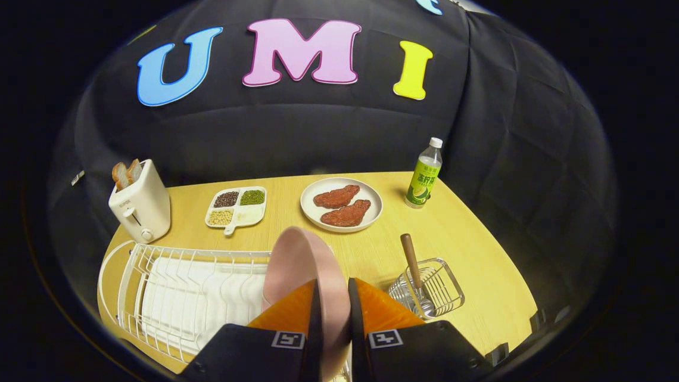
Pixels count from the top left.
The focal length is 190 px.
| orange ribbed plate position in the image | No orange ribbed plate in this image |
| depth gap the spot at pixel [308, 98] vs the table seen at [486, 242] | 11 centimetres |
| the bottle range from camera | 42 centimetres |
